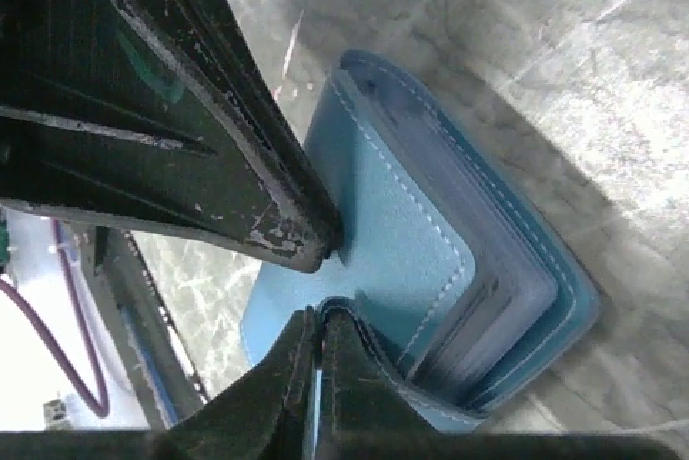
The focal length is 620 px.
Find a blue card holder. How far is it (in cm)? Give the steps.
Location: (402, 265)
Endpoints: (343, 220), (596, 309)
Span in pixels = √((596 − 343)² + (309 − 220)²) = 268 px
Physical span ≈ 5.9 cm
Depth = focal length × physical span ÷ span in pixels = 620 × 5.9 ÷ 268 = 13.6 cm
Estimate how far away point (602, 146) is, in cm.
11.5
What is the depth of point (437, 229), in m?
0.122
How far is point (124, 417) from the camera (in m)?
0.504
